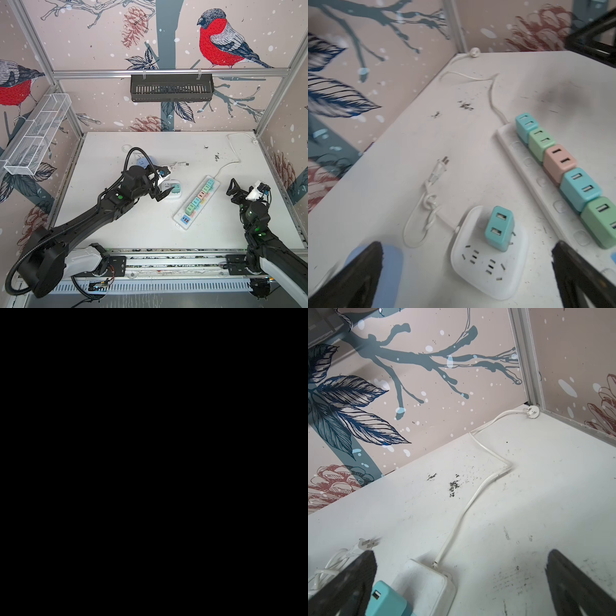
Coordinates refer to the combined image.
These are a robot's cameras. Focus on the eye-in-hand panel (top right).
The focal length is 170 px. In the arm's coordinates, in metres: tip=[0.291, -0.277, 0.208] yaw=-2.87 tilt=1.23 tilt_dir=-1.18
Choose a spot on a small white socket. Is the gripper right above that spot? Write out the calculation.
Small white socket: pixel (488, 278)
Where the gripper would land: (508, 291)
Gap right in the picture ≈ -0.026 m
Gap up in the picture ≈ 0.015 m
Picture right, in the arm's axes = (cos(yaw), sin(yaw)) = (cos(-2.87), sin(-2.87)) = (-0.963, -0.268)
Picture up, in the arm's axes = (-sin(yaw), cos(yaw)) = (0.268, -0.963)
Move = gap right * picture right + gap up * picture up = -0.026 * (-0.963, -0.268) + 0.015 * (0.268, -0.963) = (0.029, -0.007) m
Goal = tip + move = (0.291, -0.277) + (0.029, -0.007) = (0.320, -0.284) m
Length of the move = sqrt(0.029^2 + (-0.007)^2) = 0.030 m
Lined up (within 0.02 m)? 0.030 >= 0.02, so no
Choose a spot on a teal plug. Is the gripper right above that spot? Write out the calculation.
Teal plug: pixel (498, 230)
Where the gripper would land: (508, 291)
Gap right in the picture ≈ 0.006 m (measured in the arm's xy plane; from this camera angle, the point appears left of the landing spot)
Gap up in the picture ≈ 0.050 m
Picture right, in the arm's axes = (cos(yaw), sin(yaw)) = (cos(-2.87), sin(-2.87)) = (-0.963, -0.268)
Picture up, in the arm's axes = (-sin(yaw), cos(yaw)) = (0.268, -0.963)
Move = gap right * picture right + gap up * picture up = 0.006 * (-0.963, -0.268) + 0.050 * (0.268, -0.963) = (0.008, -0.050) m
Goal = tip + move = (0.291, -0.277) + (0.008, -0.050) = (0.299, -0.327) m
Length of the move = sqrt(0.008^2 + (-0.050)^2) = 0.051 m
Lined up (within 0.02 m)? 0.051 >= 0.02, so no
